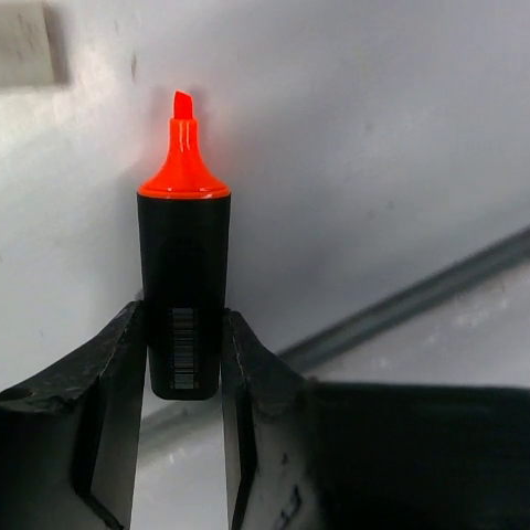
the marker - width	1.0 inches.
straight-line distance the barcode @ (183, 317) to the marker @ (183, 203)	1.5 inches.
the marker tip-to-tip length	3.8 inches.
